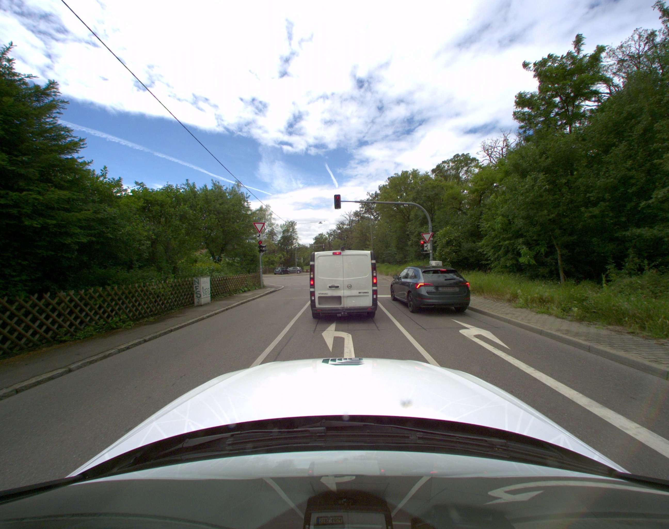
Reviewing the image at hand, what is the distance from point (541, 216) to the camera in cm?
1122

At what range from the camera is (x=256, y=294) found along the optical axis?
13.6 m

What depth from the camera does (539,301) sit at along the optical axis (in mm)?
7236

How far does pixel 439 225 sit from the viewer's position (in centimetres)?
2303

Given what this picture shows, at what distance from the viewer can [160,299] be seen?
8353mm

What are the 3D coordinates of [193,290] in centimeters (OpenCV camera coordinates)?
(-568, 106, 978)

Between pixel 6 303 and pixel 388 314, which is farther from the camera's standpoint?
pixel 388 314

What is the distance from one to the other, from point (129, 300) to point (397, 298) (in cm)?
895

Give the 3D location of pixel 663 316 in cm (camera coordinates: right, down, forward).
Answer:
(589, 96, 455)

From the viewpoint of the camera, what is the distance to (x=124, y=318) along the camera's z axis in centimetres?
651

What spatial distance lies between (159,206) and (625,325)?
42.8 feet

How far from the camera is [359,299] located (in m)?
6.69

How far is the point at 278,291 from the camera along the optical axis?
1601cm

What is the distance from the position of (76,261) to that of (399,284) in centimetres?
908

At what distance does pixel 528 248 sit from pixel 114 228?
16923 mm

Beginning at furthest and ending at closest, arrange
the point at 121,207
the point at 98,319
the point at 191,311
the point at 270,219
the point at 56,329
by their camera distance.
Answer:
the point at 270,219 > the point at 191,311 > the point at 121,207 > the point at 98,319 > the point at 56,329

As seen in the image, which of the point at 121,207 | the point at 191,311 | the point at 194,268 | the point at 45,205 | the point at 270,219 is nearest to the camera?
the point at 45,205

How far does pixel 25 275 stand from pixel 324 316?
20.0 feet

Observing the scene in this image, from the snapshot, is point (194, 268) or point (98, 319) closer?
point (98, 319)

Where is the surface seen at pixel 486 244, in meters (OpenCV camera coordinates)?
(9.89, -1.23, 16.87)

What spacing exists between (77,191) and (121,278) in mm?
2933

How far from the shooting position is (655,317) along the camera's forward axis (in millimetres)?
4625

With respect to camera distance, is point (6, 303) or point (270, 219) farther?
point (270, 219)
